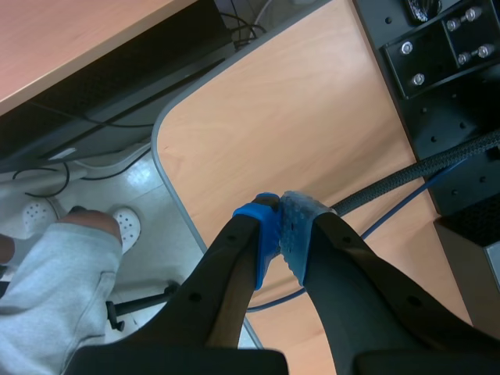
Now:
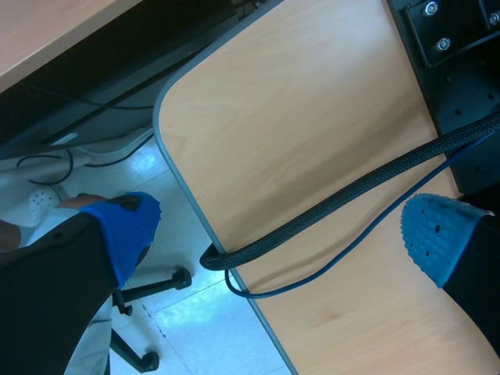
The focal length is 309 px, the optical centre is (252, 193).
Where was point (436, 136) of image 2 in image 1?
[414, 161]
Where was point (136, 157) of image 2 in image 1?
[132, 171]
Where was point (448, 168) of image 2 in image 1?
[426, 190]
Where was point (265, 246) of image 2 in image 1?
hidden
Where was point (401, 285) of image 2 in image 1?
hidden
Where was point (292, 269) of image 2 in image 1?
[281, 285]
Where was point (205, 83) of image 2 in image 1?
[201, 109]
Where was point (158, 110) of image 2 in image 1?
[156, 132]
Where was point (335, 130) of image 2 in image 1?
[321, 153]
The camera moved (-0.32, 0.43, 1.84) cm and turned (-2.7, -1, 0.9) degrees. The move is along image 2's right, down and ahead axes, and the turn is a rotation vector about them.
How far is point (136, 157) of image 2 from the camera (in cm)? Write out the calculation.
Same point in image 1: (132, 171)
Lens distortion: small
Corrected for the turn = (132, 171) rotated by (2.7, 1, -0.9) degrees = (137, 158)
Shift in x = 137 - 136 = 1 px, too small to triangulate
Depth by eye ~ 100.8 cm
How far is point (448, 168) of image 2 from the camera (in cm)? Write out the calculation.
Same point in image 1: (426, 190)
Lens distortion: small
Corrected for the turn = (426, 190) rotated by (2.7, 1, -0.9) degrees = (433, 173)
Shift in x = 433 - 448 = -15 px
Pixels from centre = 433 - 252 = 181 px
Depth = (focal length * move right - pixels from centre * move ahead) / shift = (309 * (-0.32) - 181 * 1.84) / (-15) = (-98.88 - 333.04) / (-15) = -431.92 / (-15) = 28.8 cm
